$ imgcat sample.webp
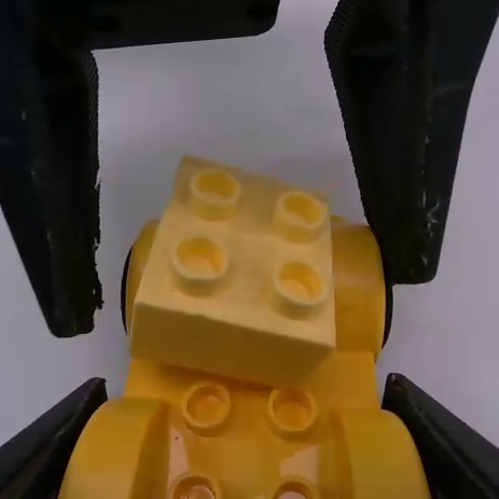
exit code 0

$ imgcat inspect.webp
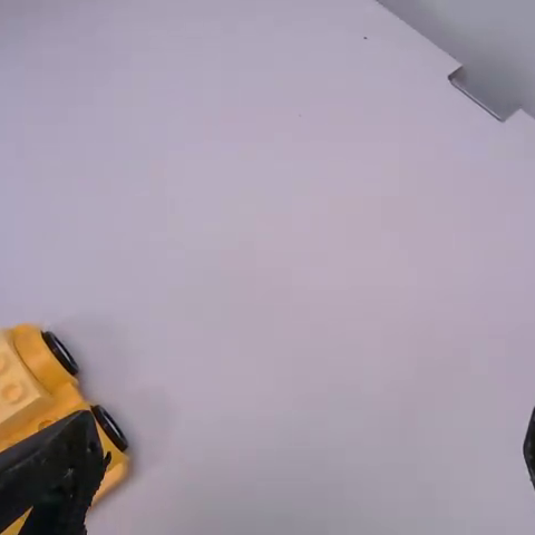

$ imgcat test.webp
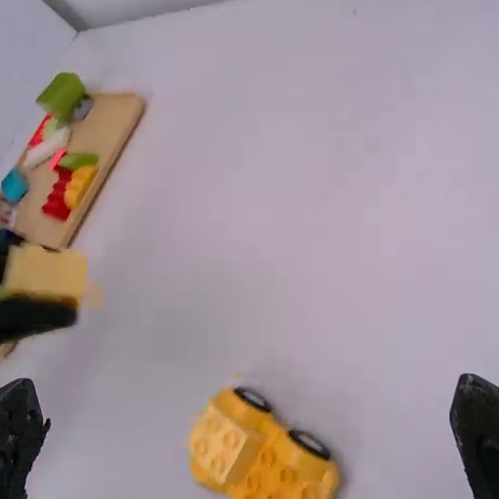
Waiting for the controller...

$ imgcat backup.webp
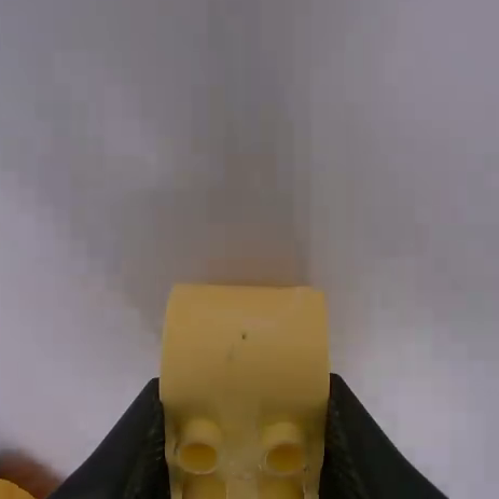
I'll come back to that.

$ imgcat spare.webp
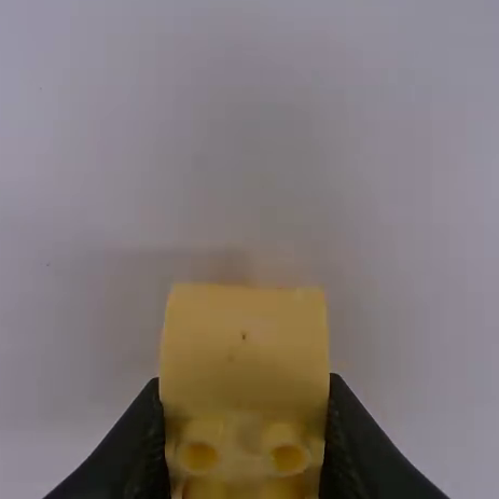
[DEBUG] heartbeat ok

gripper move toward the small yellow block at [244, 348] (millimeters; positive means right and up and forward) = (-1, +21, -7)
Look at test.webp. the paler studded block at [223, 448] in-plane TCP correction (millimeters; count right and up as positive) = (-13, -140)
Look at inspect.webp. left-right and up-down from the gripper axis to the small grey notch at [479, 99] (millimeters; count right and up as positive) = (+145, +43)
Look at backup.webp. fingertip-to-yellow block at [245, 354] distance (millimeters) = 21
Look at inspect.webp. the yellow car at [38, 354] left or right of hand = left
